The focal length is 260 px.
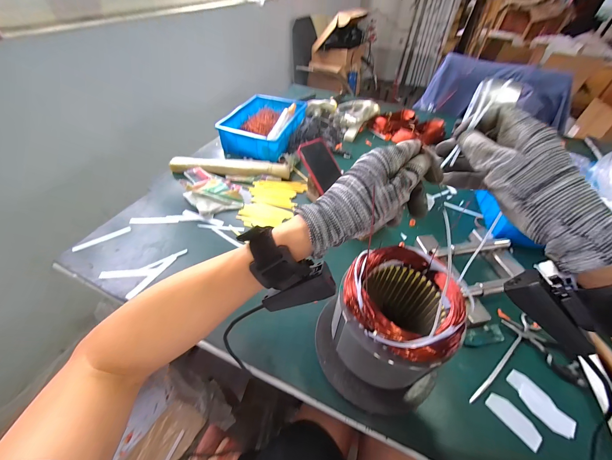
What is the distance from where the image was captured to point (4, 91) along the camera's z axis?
0.691 metres

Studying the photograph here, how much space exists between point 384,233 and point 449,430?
1.208 ft

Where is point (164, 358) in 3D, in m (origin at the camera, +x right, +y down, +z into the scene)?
(-0.128, 0.116, 0.234)

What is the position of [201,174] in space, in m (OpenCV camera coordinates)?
(-0.274, -0.144, 0.675)

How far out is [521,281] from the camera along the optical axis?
23.4 centimetres

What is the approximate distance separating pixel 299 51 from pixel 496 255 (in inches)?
69.54

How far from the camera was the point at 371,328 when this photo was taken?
29.6 centimetres

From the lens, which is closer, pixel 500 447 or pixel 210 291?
pixel 210 291

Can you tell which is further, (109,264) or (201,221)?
(201,221)

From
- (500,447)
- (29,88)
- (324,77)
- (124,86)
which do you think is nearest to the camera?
(500,447)

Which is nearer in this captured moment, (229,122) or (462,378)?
(462,378)

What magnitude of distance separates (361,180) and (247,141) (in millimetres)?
625

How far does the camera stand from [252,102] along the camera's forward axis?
0.927 m

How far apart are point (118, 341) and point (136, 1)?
1285 mm

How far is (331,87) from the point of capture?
1.668 m

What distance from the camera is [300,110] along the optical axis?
33.48 inches

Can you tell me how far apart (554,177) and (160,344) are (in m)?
0.341

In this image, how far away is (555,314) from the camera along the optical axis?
214 mm

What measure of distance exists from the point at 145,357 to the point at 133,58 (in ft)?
4.159

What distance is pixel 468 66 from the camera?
3.177 ft

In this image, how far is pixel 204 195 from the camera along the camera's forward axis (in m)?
0.633

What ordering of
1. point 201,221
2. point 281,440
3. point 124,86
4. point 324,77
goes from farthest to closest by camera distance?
point 324,77
point 124,86
point 201,221
point 281,440

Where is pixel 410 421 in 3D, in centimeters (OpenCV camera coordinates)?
(15.3, 28.0, 37.8)
